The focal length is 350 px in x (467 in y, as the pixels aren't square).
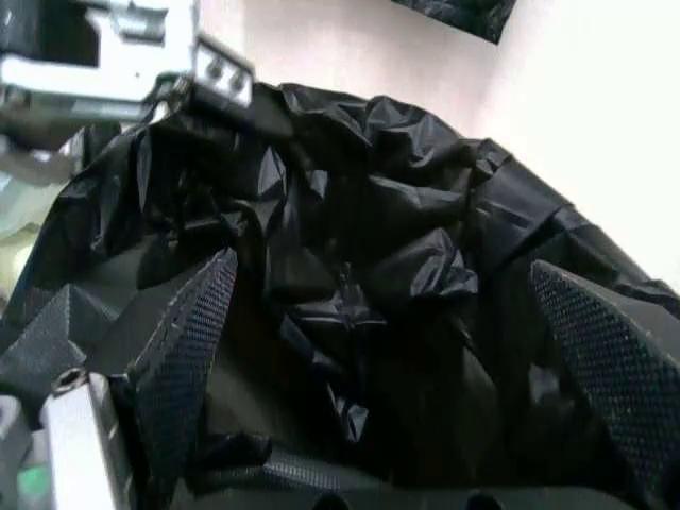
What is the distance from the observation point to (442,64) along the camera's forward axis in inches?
16.23

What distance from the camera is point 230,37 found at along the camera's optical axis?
18.01 inches

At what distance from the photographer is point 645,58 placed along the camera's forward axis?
36.5 cm

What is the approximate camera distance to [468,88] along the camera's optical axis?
1.371ft

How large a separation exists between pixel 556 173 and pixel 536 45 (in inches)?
4.95

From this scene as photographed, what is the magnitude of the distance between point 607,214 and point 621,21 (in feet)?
0.577

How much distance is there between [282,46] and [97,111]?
365 millimetres

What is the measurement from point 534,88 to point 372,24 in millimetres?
199

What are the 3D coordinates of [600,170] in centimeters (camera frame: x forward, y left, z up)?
(42.3, -32.8, 8.1)

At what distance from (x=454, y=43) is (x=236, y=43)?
27.8 cm

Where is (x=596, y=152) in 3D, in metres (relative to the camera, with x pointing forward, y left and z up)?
(0.416, -0.317, 0.096)

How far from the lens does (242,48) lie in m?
0.462

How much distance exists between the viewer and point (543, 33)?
0.377 meters

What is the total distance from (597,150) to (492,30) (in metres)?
0.192

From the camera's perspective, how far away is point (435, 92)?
429 millimetres

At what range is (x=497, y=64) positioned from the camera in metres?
0.400

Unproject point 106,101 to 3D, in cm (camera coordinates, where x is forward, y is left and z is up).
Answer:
(11.9, 8.0, 4.1)

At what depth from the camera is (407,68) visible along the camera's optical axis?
0.424 meters
